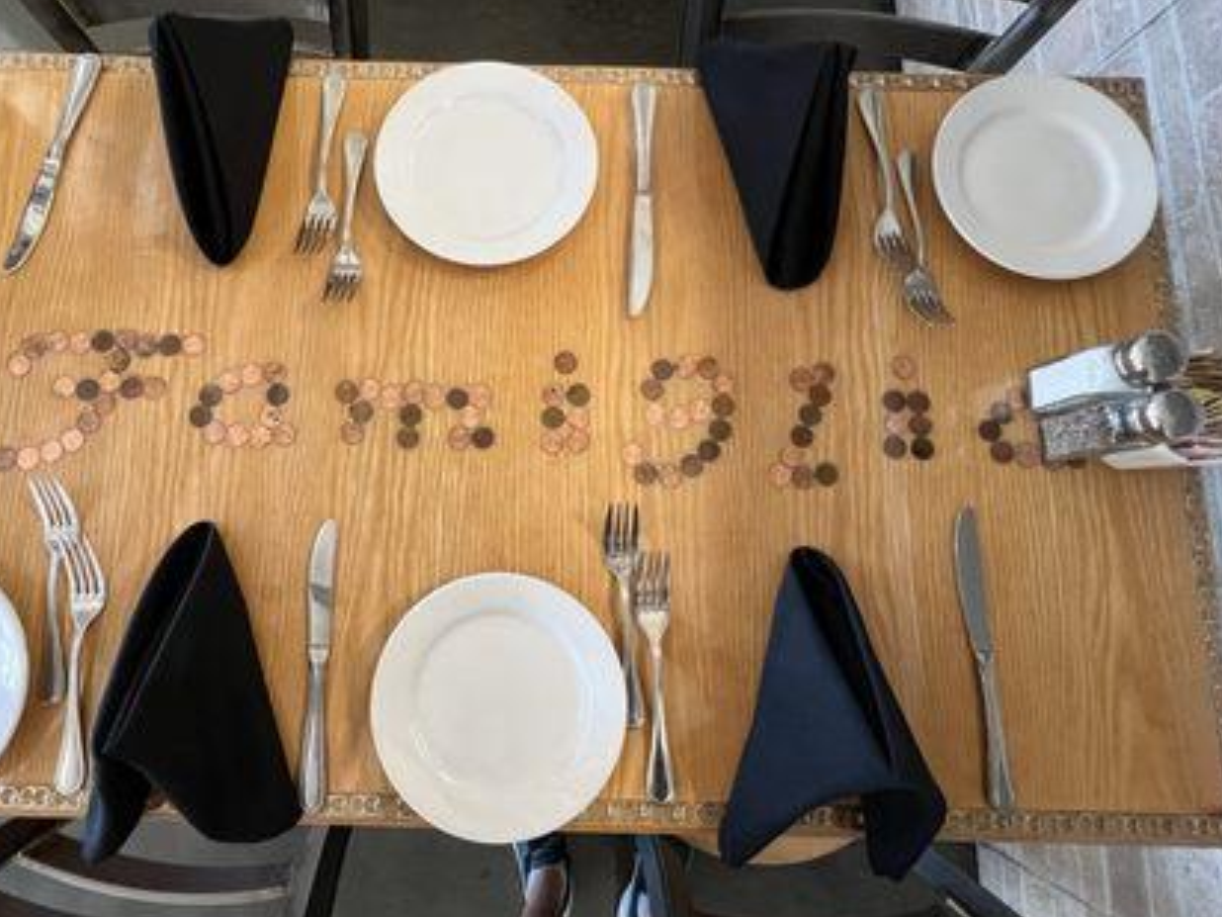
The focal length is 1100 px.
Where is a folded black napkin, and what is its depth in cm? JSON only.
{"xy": [829, 731], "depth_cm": 80.8}
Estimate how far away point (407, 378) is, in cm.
96.4
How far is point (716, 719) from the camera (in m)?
0.893
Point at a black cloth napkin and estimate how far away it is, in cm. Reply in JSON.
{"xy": [188, 710], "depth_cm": 82.5}
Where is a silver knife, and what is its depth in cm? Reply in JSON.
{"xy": [983, 657], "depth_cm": 88.8}
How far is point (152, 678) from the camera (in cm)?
81.3
